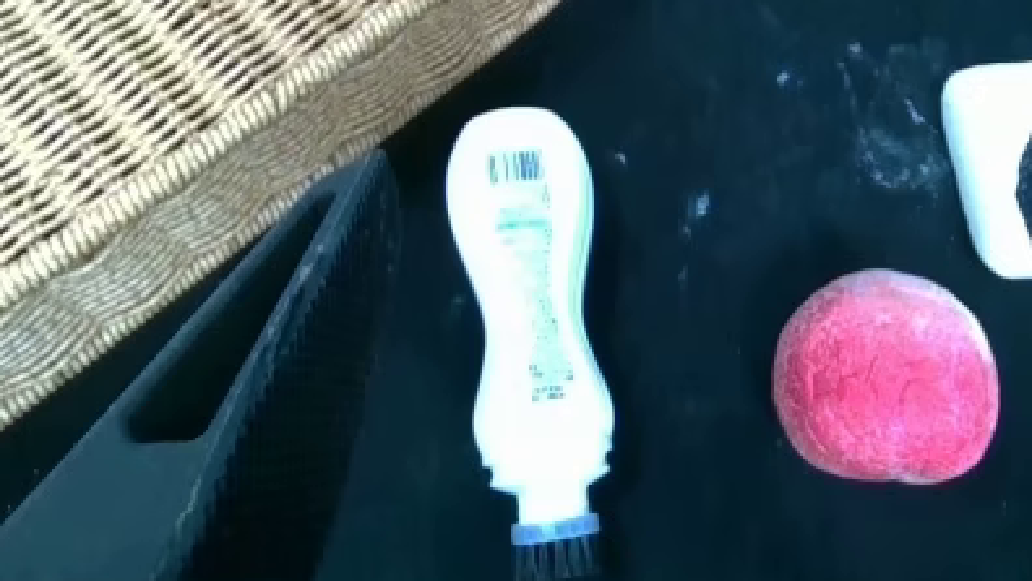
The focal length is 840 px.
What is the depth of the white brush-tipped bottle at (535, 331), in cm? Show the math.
True size ≈ 14.6 cm
Edge pixels: (509, 111), (565, 577)
Size in pixels = √((565 - 509)² + (577 - 111)²) = 469 px
Depth = focal length · true size / size in pixels = 840 · 14.6 / 469 = 26.1 cm
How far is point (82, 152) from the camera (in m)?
0.285
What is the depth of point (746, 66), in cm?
34.4
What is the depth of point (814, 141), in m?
0.336
